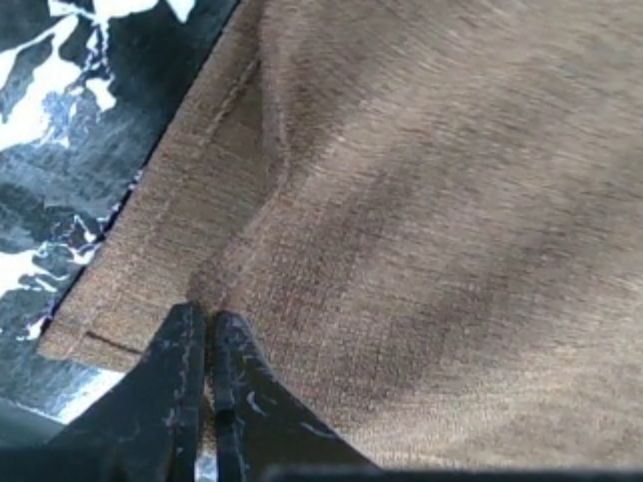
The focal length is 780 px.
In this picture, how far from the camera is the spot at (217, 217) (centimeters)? 18.3 centimeters
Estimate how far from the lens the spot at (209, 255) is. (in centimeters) 18.9 centimeters
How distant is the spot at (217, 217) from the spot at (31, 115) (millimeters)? 49 millimeters
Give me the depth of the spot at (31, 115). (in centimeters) 15.6 centimeters
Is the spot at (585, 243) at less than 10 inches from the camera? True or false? true
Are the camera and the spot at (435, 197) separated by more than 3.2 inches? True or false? true
